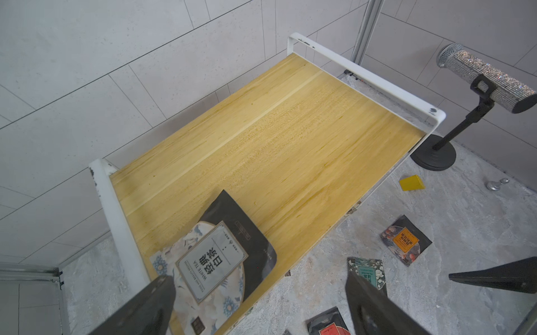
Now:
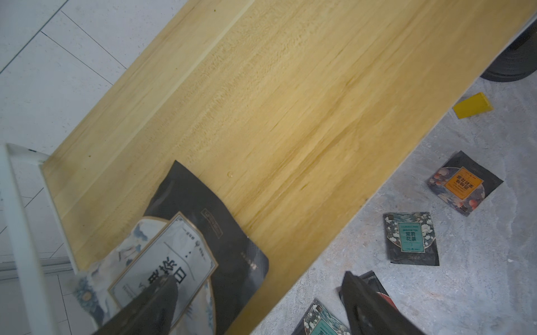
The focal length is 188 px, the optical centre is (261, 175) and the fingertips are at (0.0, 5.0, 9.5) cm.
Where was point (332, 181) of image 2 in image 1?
[313, 215]
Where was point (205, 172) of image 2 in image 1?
[240, 199]
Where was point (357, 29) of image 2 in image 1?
[331, 135]
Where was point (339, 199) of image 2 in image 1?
[316, 225]
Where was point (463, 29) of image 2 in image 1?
[379, 150]
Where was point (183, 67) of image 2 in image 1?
[230, 133]
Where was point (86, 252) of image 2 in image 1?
[147, 241]
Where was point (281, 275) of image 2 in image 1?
[283, 263]
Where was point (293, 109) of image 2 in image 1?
[294, 171]
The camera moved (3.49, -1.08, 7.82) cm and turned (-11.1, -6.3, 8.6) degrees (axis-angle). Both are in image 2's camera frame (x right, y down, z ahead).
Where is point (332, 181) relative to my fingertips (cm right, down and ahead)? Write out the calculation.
Same point in image 1: (313, 215)
Lens distortion: small, but non-square pixels can throw off triangulation
Estimated depth ≈ 9.5 cm
Right of the camera = (x - centre x) · depth / focal length = (332 - 261) · 9.5 / 188 = 3.6 cm
Down from the camera = (y - centre y) · depth / focal length = (181 - 175) · 9.5 / 188 = 0.3 cm
From the fingertips = (right, down, depth) - fingertips = (3.6, 0.3, 9.5) - (0.0, 5.0, 9.5) = (3.6, -4.7, 0.0) cm
Between the fingers? no
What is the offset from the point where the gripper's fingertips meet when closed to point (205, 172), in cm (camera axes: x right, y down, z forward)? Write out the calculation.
Same point in image 1: (240, 199)
Lens distortion: small
Corrected for the turn = (240, 199) rotated by (11.1, 6.3, -8.6) degrees = (262, 164)
Shift in x = 262 - 205 = 57 px
Pixels from centre = 262 - 261 = 1 px
Depth = (focal length · move right - pixels from centre · move ahead) / shift = (188 · 3.49 - 1 · 7.82) / 57 = (656.12 - 7.82) / 57 = 648.3 / 57 = 11.4 cm
Right of the camera = (x - centre x) · depth / focal length = (205 - 261) · 11.4 / 188 = -3.4 cm
Down from the camera = (y - centre y) · depth / focal length = (172 - 175) · 11.4 / 188 = -0.2 cm
From the fingertips = (right, down, depth) - fingertips = (-3.4, -0.2, 11.4) - (0.0, 5.0, 9.5) = (-3.4, -5.2, 1.9) cm
Between the fingers? no
